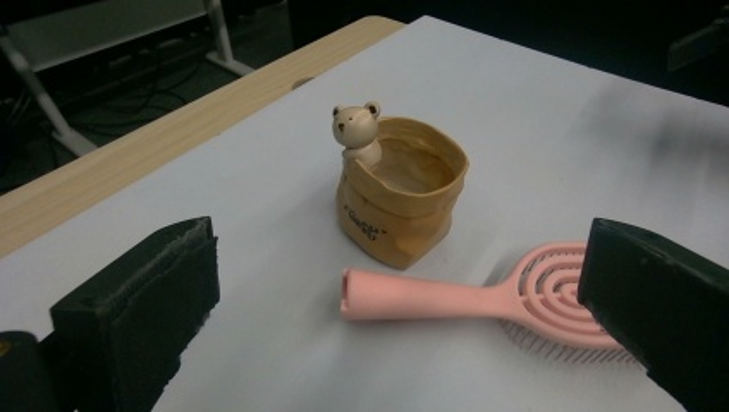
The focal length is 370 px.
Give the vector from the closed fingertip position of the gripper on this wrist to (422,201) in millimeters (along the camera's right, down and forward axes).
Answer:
(23, -10, 99)

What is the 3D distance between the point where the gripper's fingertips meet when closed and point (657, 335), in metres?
0.066

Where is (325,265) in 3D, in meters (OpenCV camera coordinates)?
(-0.028, 0.042, 0.267)

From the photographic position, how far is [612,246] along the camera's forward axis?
7.9cm

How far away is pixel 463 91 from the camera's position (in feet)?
1.436

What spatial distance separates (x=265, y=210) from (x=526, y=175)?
0.235 metres

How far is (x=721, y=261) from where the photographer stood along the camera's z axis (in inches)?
11.17

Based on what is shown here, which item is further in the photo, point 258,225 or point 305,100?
point 305,100

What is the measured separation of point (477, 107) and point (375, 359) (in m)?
0.304

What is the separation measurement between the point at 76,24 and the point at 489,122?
1574 millimetres

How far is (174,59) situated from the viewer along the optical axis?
71.63 inches

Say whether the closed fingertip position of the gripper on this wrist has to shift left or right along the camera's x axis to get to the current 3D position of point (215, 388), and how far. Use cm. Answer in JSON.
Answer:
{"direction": "left", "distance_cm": 9.4}

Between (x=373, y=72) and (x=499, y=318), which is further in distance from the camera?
(x=373, y=72)

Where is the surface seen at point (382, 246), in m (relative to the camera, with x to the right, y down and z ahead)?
(0.012, 0.027, 0.250)

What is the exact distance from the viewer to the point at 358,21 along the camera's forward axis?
0.609 m

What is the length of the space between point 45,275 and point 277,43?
199.5 cm

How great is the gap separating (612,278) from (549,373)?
0.177m

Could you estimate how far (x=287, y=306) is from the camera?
24.5 cm

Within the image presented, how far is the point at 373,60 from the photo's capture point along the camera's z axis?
1.582ft

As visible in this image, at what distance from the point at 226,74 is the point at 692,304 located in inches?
76.13

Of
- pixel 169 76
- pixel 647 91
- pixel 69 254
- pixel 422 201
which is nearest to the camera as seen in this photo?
pixel 422 201

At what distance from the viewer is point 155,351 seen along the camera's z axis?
66 mm

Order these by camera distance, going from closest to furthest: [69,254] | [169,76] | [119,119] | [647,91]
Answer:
[69,254] < [647,91] < [119,119] < [169,76]

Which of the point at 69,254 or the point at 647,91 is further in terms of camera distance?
the point at 647,91

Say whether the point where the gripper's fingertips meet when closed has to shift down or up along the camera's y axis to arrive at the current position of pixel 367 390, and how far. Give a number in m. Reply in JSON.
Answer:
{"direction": "down", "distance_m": 0.098}

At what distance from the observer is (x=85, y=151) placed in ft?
4.258

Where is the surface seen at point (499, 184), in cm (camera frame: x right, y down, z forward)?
(12.0, -1.9, 33.3)
